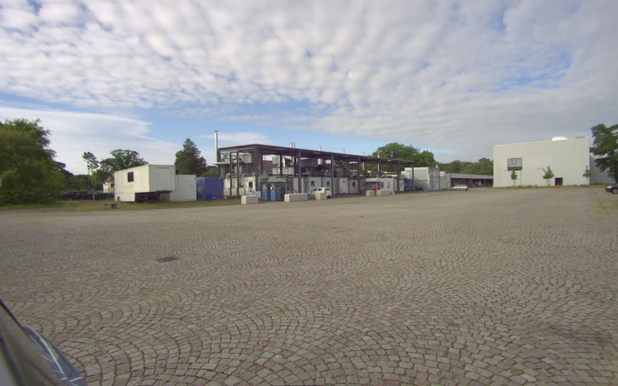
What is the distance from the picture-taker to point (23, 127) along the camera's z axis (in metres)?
38.7

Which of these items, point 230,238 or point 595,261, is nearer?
point 595,261

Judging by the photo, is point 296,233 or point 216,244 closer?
point 216,244

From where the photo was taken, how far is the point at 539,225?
424 inches

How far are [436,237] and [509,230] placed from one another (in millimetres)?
2577

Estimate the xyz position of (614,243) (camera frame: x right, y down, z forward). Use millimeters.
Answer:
(7271, 1183, 7512)

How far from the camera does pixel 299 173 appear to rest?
4552 centimetres

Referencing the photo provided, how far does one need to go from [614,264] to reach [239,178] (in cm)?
3922

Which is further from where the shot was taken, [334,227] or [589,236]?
[334,227]

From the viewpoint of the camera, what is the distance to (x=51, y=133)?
135 feet

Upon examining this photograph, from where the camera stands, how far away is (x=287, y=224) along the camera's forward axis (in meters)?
13.9

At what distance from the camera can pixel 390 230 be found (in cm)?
1109

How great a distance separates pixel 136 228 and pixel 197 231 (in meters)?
3.55

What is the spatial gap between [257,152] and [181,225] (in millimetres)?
25647

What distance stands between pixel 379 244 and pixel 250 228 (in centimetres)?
620

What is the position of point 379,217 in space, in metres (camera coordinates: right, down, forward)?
(3.58, 1.16, 15.17)

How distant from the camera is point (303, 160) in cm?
5160

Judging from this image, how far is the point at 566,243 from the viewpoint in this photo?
782cm

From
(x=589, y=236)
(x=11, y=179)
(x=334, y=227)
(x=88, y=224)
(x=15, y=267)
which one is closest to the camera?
(x=15, y=267)

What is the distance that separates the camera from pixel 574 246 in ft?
24.7

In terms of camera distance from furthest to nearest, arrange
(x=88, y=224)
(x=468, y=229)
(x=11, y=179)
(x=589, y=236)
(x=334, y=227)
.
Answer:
1. (x=11, y=179)
2. (x=88, y=224)
3. (x=334, y=227)
4. (x=468, y=229)
5. (x=589, y=236)

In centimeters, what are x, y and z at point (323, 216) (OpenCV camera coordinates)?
(100, 123, 1647)

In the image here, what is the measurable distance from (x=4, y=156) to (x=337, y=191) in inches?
1697
